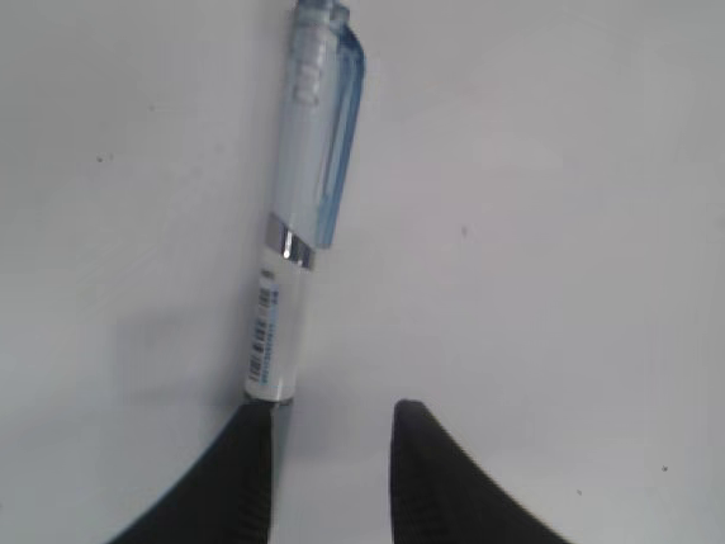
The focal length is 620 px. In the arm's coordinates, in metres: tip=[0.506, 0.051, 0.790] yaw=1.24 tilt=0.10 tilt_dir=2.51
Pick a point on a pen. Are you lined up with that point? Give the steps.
Pen: at (326, 56)
Where the gripper would land: (326, 385)
Offset right in the image ≈ -0.001 m
Offset up in the image ≈ 0.073 m
Image right, in the arm's axes = (cos(yaw), sin(yaw)) = (cos(1.24), sin(1.24)) = (0.325, 0.946)
Image up, in the arm's axes = (-sin(yaw), cos(yaw)) = (-0.946, 0.325)
Move = offset right · image right + offset up · image up = -0.001 · (0.325, 0.946) + 0.073 · (-0.946, 0.325) = (-0.069, 0.023) m
Target = tip + move = (0.506, 0.051) + (-0.069, 0.023) = (0.437, 0.074) m
Length of the move = √((-0.069)² + 0.023²) = 0.073 m
Lined up (within 0.02 m)? 0.073 ≥ 0.02, so no
